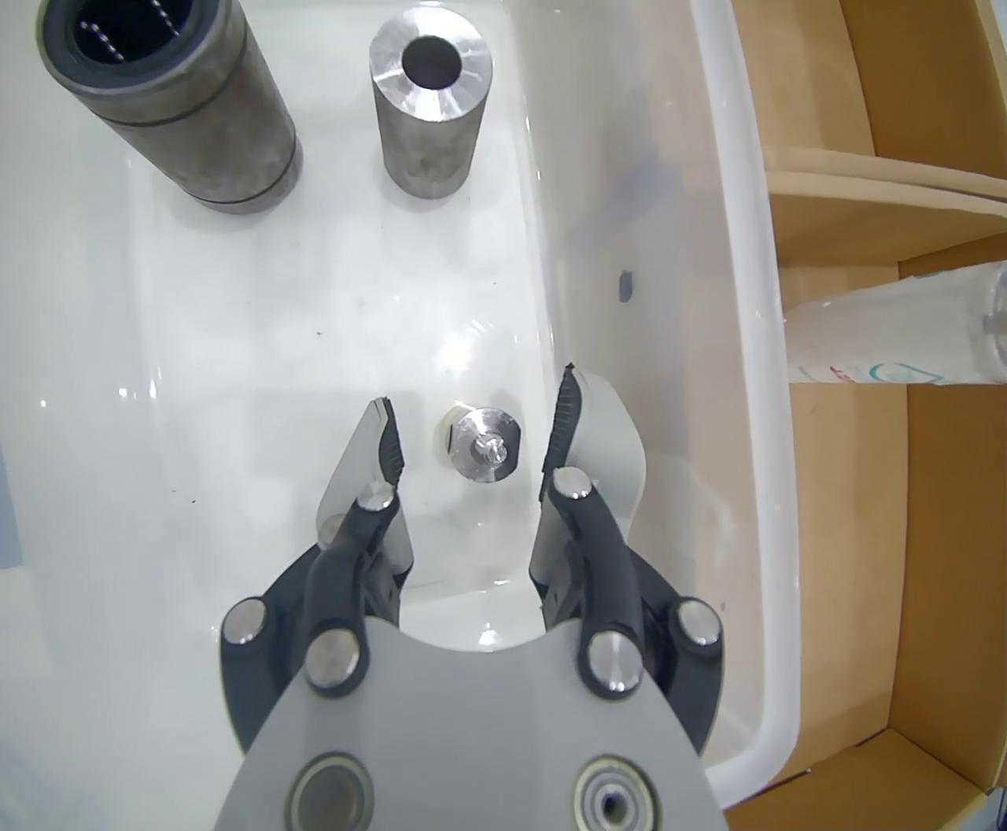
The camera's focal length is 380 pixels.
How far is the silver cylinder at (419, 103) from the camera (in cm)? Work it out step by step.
Real size ≈ 3.6 cm
Opposite edges: (376, 110), (488, 92)
Apparent size = √((488 − 376)² + (110 − 92)²) = 113 px
Distance = focal length × real size ÷ apparent size = 380 × 3.6 ÷ 113 = 12.1 cm
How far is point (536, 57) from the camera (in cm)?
15.5
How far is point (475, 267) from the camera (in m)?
0.167
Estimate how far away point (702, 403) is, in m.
0.093
